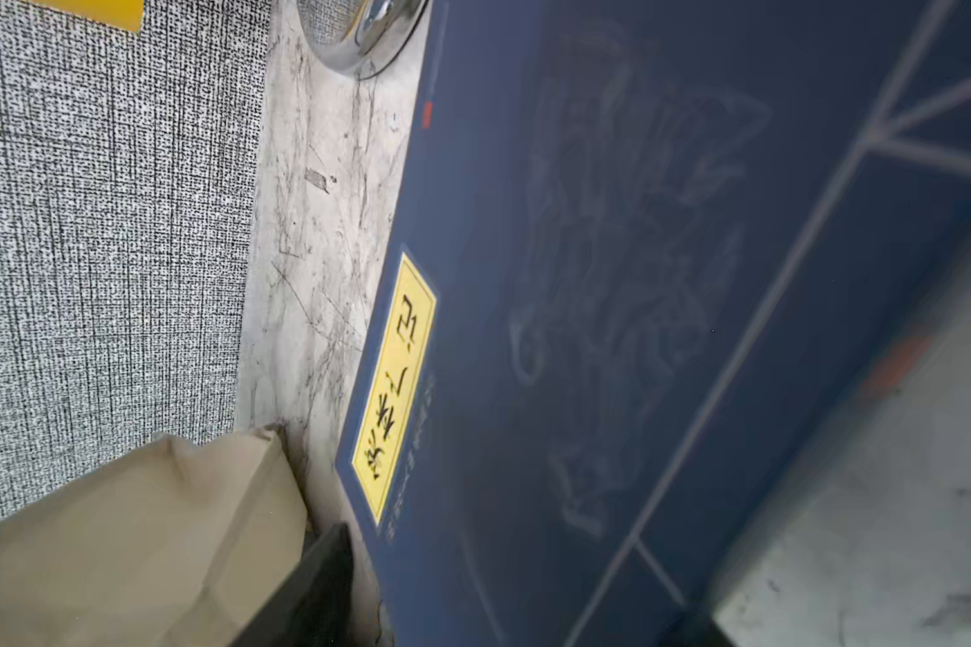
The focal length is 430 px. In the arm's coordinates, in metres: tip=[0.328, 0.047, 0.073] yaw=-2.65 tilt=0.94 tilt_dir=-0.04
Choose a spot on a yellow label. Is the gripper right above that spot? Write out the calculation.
Yellow label: at (410, 314)
Going straight down, the gripper lands at: (636, 479)
Gap right in the picture: about -0.048 m
Gap up in the picture: about 0.047 m
Picture right, in the arm's axes = (cos(yaw), sin(yaw)) = (cos(-2.65), sin(-2.65)) = (-0.882, -0.472)
Picture up, in the arm's axes = (-sin(yaw), cos(yaw)) = (0.472, -0.882)
Move = gap right * picture right + gap up * picture up = -0.048 * (-0.882, -0.472) + 0.047 * (0.472, -0.882) = (0.065, -0.019) m
Goal = tip + move = (0.328, 0.047) + (0.065, -0.019) = (0.393, 0.028) m
Distance to move = sqrt(0.065^2 + (-0.019)^2) = 0.068 m
Lined up (within 0.02 m)? 0.068 >= 0.02, so no
